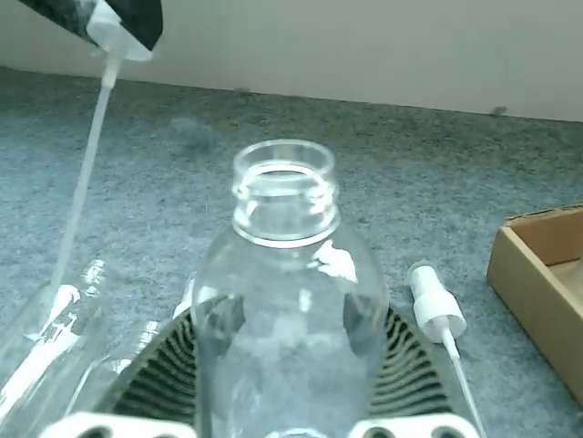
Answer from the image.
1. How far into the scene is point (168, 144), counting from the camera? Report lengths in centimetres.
It's about 39.2 centimetres away.
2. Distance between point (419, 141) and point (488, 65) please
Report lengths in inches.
It comes to 3.8 inches.
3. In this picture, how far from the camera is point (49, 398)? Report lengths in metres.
Depth: 0.200 metres.
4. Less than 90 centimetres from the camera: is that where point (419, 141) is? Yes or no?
Yes.
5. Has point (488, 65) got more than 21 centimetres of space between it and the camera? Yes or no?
Yes.
